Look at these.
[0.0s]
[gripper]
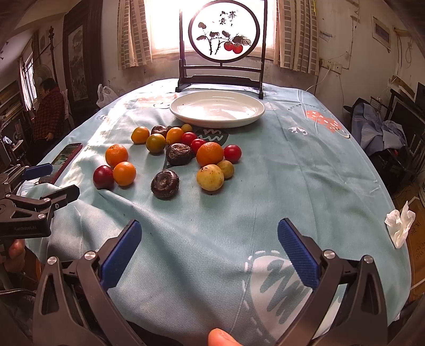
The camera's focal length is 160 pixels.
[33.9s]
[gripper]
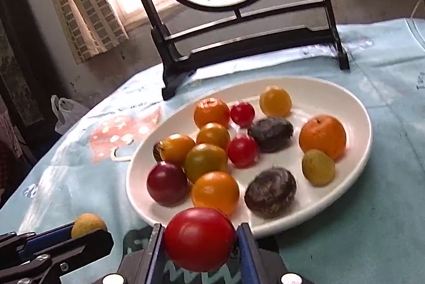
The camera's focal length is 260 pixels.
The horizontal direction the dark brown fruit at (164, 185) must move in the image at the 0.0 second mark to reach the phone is left.
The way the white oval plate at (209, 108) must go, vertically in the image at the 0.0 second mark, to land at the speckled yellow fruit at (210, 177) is down.
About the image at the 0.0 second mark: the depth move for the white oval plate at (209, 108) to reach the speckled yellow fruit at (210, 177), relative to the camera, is closer
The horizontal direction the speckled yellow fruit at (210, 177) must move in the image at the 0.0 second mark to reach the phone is left.
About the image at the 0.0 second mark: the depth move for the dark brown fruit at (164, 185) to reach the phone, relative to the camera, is farther
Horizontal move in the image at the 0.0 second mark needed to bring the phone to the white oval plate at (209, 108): right.
